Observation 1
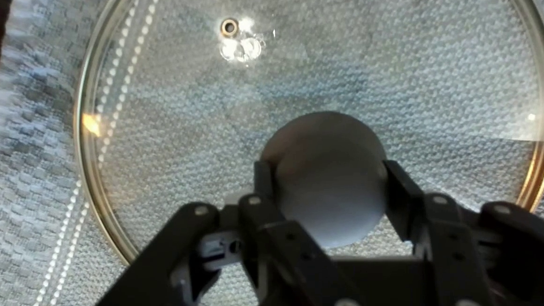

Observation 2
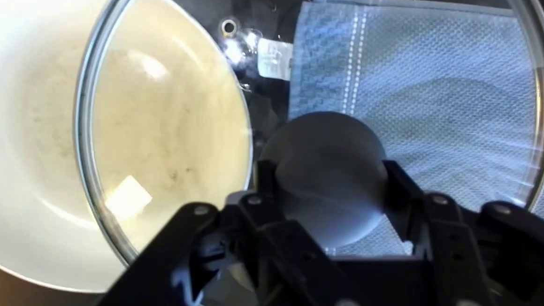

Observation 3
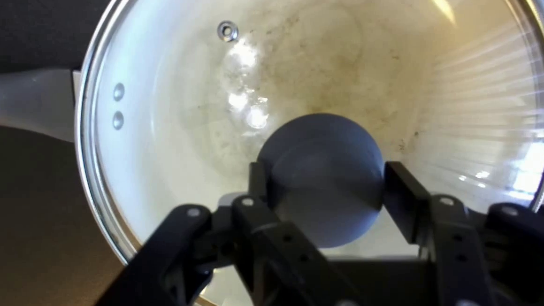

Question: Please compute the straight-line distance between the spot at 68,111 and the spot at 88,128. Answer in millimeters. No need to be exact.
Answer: The spot at 88,128 lies at a distance from the spot at 68,111 of about 62 millimetres.

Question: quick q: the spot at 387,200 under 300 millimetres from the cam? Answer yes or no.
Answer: Yes

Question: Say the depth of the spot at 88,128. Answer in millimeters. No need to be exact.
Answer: Measured from the camera, the spot at 88,128 is 189 millimetres away.

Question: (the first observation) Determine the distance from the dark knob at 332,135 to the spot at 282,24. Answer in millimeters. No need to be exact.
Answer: The dark knob at 332,135 and the spot at 282,24 sit about 66 millimetres from each other.

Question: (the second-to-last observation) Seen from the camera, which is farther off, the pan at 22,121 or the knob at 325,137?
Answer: As for the pan at 22,121 and the knob at 325,137, the farther away is the pan.

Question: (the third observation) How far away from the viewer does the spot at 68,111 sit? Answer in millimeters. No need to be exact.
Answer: The distance from the camera to the spot at 68,111 is 235 millimetres.

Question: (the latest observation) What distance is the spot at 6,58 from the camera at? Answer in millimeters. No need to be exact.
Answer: The spot at 6,58 has a depth from the camera of 250 millimetres.

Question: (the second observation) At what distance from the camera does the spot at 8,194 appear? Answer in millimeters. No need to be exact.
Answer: Seen from the camera, the spot at 8,194 lies at a depth of 314 millimetres.

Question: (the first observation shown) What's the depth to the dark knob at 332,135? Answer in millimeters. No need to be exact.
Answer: Measured from the camera, the dark knob at 332,135 is 154 millimetres away.

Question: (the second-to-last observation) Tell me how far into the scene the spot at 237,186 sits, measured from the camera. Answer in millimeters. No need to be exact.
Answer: The camera is separated from the spot at 237,186 by 303 millimetres.

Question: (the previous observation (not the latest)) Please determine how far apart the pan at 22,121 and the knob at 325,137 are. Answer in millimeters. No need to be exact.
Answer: In the real scene, the pan at 22,121 and the knob at 325,137 are separated by 309 millimetres, point to point.

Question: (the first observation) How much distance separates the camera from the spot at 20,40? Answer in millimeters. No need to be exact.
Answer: The spot at 20,40 sits 174 millimetres from the camera.

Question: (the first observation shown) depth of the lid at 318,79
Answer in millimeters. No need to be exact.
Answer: The distance from the camera to the lid at 318,79 is 186 millimetres.

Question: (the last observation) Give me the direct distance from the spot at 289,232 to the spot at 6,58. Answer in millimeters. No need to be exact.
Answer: The real-world distance between the spot at 289,232 and the spot at 6,58 is approximately 268 millimetres.

